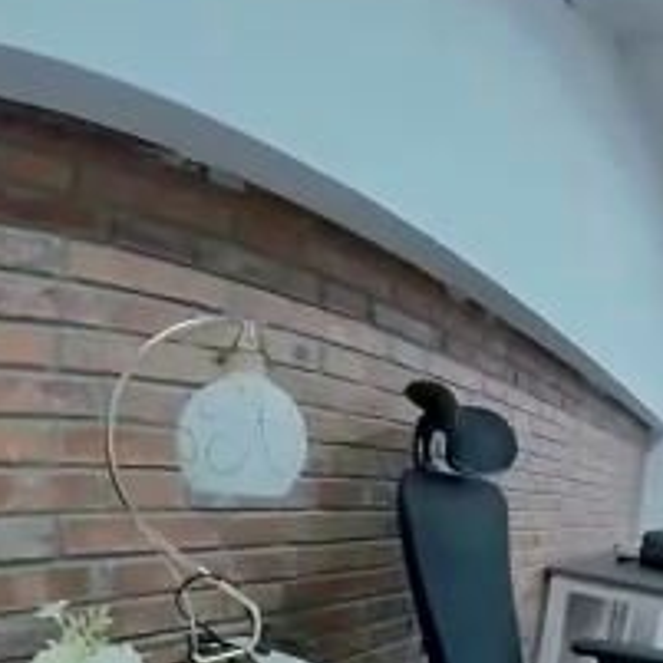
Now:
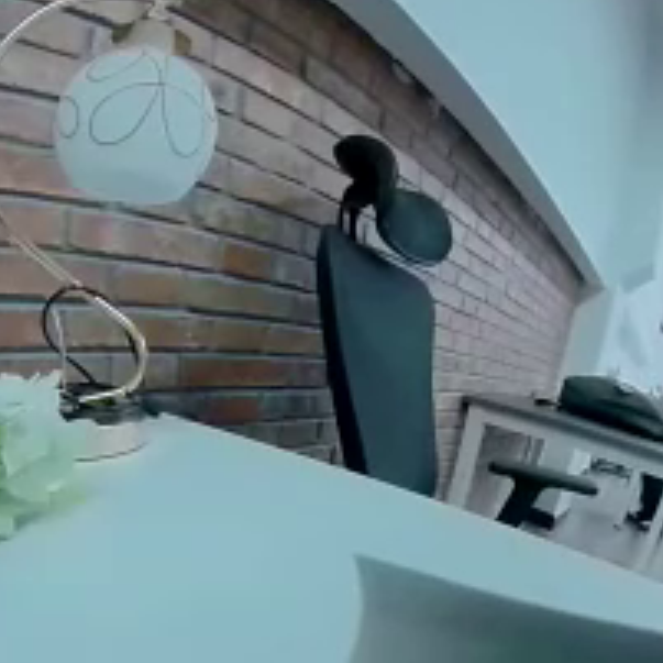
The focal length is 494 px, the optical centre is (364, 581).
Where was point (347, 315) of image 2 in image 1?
[426, 537]
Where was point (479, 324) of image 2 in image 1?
[554, 497]
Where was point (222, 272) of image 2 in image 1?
[317, 507]
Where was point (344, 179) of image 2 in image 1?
[416, 410]
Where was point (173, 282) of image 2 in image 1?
[276, 523]
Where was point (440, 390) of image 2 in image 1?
[521, 572]
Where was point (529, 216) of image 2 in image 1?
[588, 387]
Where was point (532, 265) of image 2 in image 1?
[598, 429]
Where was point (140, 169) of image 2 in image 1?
[248, 487]
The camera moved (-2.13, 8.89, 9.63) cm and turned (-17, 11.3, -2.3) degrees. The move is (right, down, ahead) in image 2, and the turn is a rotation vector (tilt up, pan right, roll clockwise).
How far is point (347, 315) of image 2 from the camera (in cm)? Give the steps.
In image 1: (426, 537)
Lens distortion: too large to triangulate
Depth: about 63.1 cm
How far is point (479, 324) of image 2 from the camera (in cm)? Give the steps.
In image 1: (554, 497)
Lens distortion: too large to triangulate
Depth: about 153.2 cm
